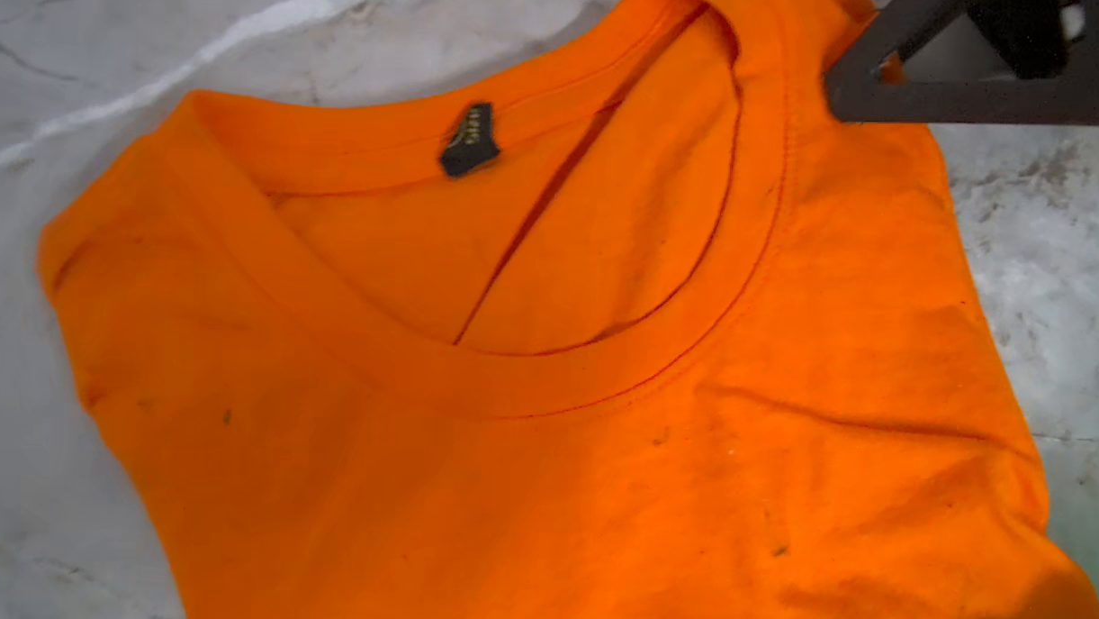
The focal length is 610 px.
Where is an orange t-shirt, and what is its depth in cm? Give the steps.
Pixel: (568, 440)
Endpoints: (174, 574), (961, 243)
Size in the image = sqrt((961 - 174)^2 + (574 - 243)^2) = 854 px
Actual size ≈ 24.1 cm
Distance from the camera = focal length * actual size / size in the image = 610 * 24.1 / 854 = 17.2 cm
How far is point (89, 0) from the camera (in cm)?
18.4
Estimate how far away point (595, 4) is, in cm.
20.1
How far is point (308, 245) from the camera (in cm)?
17.2
